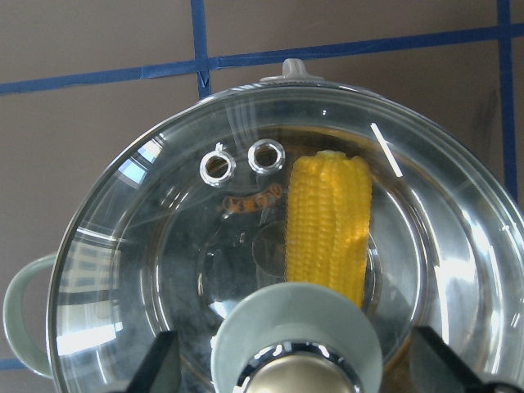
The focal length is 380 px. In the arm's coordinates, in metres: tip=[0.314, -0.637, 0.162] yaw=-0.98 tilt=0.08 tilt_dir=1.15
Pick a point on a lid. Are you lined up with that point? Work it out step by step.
Lid: at (177, 233)
Spot straight below the gripper: (292, 336)
Offset right in the image: about -0.073 m
Offset up in the image: about 0.033 m
Image right, in the arm's axes = (cos(yaw), sin(yaw)) = (cos(-0.98), sin(-0.98)) = (0.557, -0.830)
Image up, in the arm's axes = (-sin(yaw), cos(yaw)) = (0.830, 0.557)
Move = offset right * image right + offset up * image up = -0.073 * (0.557, -0.830) + 0.033 * (0.830, 0.557) = (-0.013, 0.079) m
Goal = tip + move = (0.314, -0.637) + (-0.013, 0.079) = (0.301, -0.558) m
Distance to move = sqrt((-0.013)^2 + 0.079^2) = 0.080 m
Lined up (within 0.02 m)? 0.080 >= 0.02, so no
